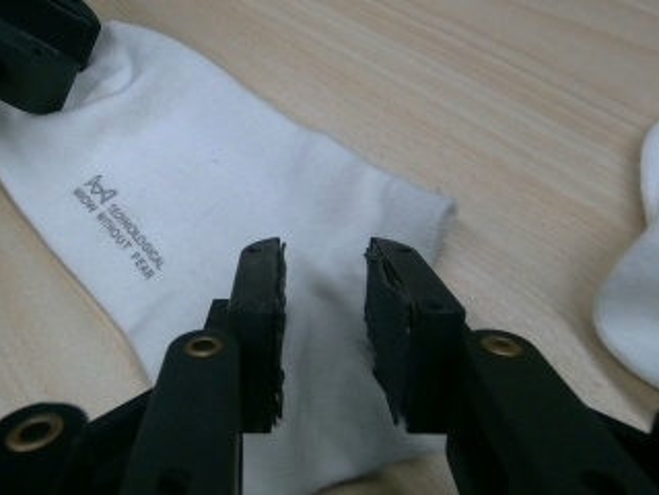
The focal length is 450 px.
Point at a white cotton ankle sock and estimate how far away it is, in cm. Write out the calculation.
Position in the image: (165, 174)
Edge pixels: (128, 335), (356, 158)
Apparent size = sqrt((356 - 128)**2 + (335 - 158)**2) = 289 px
True size ~ 8.2 cm
Depth = focal length * true size / apparent size = 450 * 8.2 / 289 = 12.8 cm
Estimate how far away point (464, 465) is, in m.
0.066
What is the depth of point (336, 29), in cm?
16.5
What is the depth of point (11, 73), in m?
0.134
